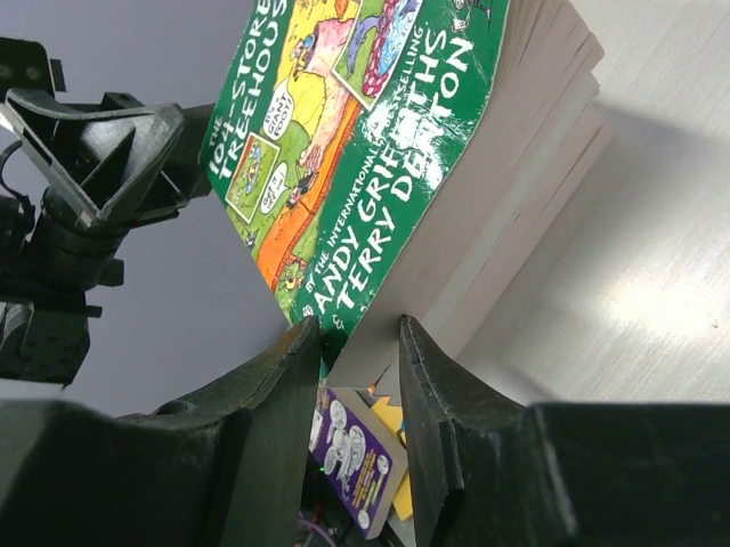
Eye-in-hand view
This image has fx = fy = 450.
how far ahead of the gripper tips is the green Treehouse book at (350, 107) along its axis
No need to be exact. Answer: approximately 5 centimetres
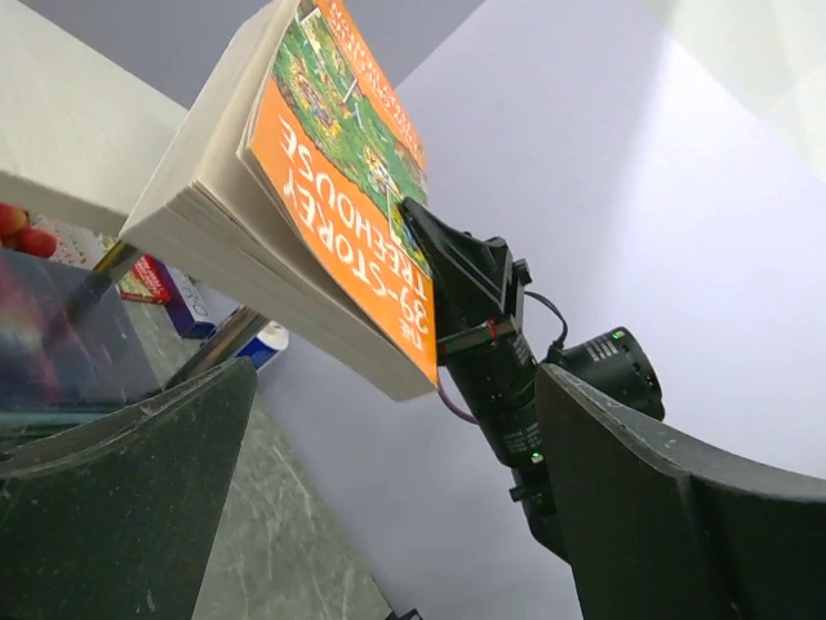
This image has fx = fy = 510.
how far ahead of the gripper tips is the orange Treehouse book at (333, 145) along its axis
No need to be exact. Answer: approximately 10 centimetres
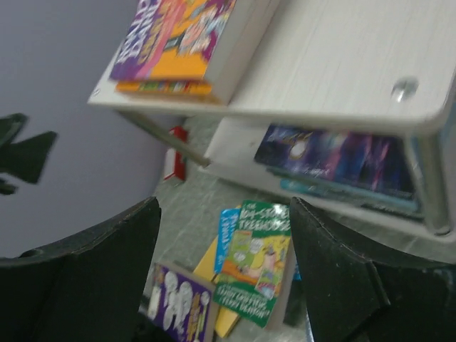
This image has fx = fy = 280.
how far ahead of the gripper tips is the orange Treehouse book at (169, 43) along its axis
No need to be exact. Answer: approximately 17 centimetres
